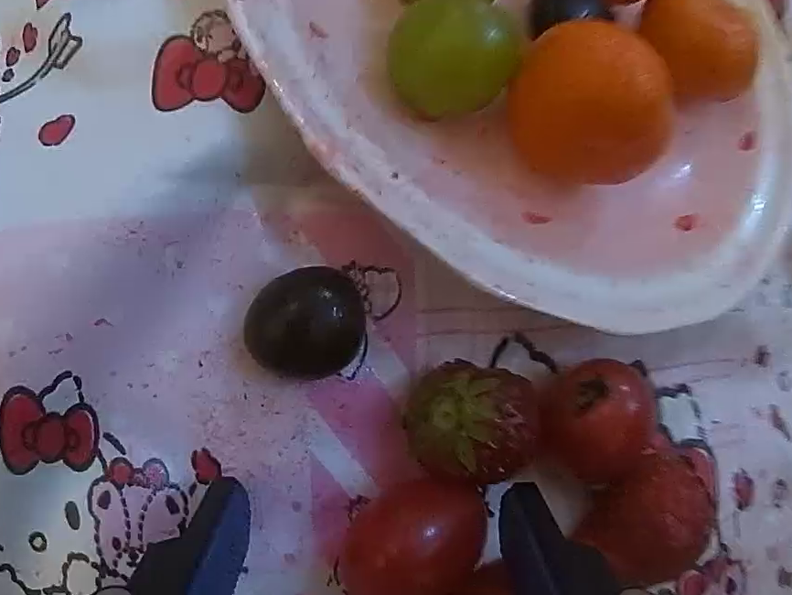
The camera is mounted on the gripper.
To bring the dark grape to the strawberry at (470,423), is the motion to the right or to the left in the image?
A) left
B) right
B
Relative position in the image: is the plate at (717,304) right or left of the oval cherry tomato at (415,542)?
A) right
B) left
A
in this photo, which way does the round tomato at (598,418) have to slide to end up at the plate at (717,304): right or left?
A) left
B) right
B
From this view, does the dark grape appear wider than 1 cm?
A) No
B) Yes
B
